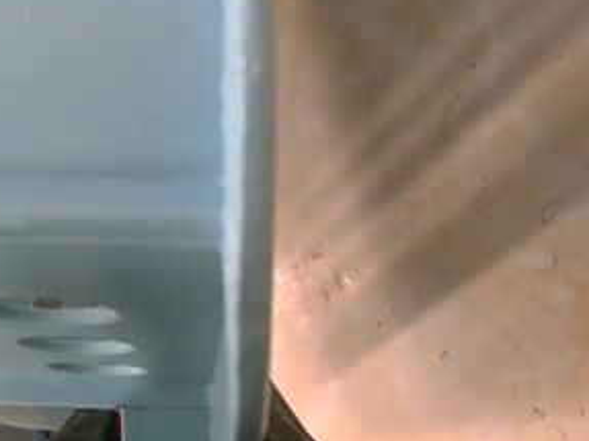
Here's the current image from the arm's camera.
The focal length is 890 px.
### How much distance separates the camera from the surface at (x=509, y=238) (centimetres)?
21.8 centimetres.

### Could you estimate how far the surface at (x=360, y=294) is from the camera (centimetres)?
25.1 centimetres.

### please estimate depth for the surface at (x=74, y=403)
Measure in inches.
4.8 inches.

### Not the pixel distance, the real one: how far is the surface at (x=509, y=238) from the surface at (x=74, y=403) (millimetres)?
127 millimetres.

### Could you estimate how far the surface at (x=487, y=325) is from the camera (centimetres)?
22.2 centimetres.

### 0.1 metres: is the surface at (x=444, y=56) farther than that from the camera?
Yep.

